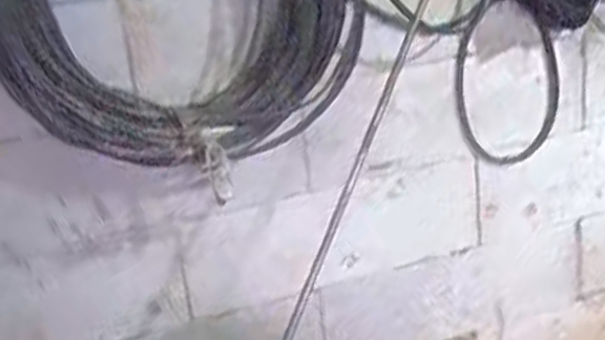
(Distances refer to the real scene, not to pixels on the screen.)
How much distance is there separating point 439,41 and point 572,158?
1.415 feet

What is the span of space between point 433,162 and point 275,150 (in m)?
0.36

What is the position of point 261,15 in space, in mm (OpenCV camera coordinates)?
(-65, -241, 1192)

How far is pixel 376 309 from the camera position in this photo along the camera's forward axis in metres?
1.50

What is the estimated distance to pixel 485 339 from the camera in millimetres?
1604

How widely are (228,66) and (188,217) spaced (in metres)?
0.26

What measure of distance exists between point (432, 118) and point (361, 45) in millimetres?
273

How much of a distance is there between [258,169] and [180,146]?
0.15 meters

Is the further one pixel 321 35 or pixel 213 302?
pixel 213 302

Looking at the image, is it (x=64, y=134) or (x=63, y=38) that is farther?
(x=64, y=134)

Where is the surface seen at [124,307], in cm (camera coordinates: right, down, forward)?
(-31.3, 24.3, 136.0)

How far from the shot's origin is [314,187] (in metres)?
1.32

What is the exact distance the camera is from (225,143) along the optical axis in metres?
1.19

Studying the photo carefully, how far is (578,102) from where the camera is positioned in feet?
4.98

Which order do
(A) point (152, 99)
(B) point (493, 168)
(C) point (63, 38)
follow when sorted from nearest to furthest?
(C) point (63, 38)
(A) point (152, 99)
(B) point (493, 168)

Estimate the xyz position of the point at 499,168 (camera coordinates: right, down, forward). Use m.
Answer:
(0.388, -0.003, 1.504)

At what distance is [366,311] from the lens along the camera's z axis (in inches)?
58.96

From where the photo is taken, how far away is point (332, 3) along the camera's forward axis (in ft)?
3.99

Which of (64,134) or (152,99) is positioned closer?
(64,134)

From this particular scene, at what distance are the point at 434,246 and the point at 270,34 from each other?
0.56 meters

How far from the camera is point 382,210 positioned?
4.694ft

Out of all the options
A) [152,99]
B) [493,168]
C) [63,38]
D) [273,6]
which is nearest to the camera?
[63,38]

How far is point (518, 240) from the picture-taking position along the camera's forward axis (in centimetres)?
156.9
